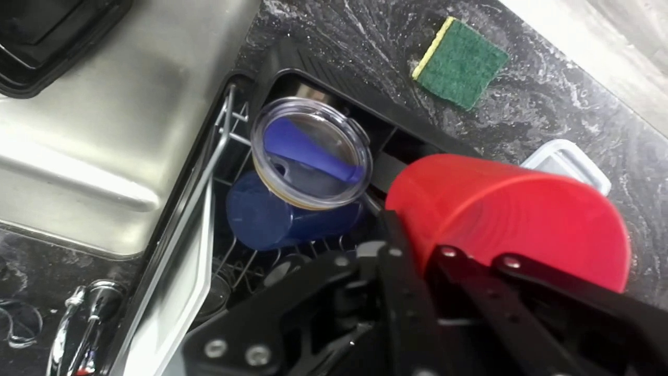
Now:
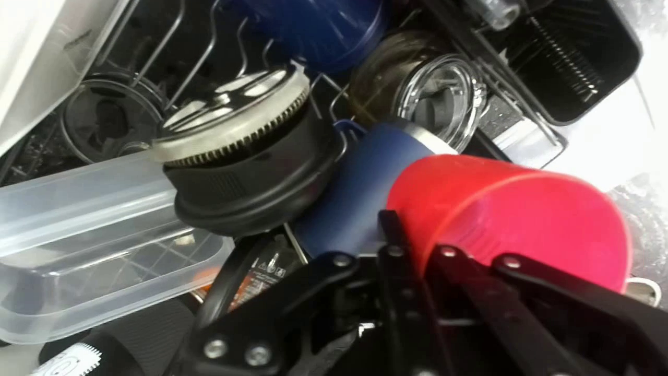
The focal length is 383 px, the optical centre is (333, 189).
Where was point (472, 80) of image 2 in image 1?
hidden
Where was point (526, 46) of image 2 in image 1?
hidden
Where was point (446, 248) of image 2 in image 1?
on the gripper
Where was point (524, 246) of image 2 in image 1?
hidden
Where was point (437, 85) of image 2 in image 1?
hidden
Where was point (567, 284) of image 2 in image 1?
on the gripper
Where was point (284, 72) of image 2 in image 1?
hidden
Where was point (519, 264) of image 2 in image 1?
on the gripper
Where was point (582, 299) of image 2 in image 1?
on the gripper
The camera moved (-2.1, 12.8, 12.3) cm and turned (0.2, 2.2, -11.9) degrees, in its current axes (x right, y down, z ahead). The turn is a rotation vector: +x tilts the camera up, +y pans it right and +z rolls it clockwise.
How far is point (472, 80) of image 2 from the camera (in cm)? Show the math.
Match in image 1: hidden, so can't triangulate
Depth ≈ 29.4 cm
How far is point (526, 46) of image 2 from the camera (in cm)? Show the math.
Match in image 1: hidden, so can't triangulate
Depth ≈ 26.8 cm
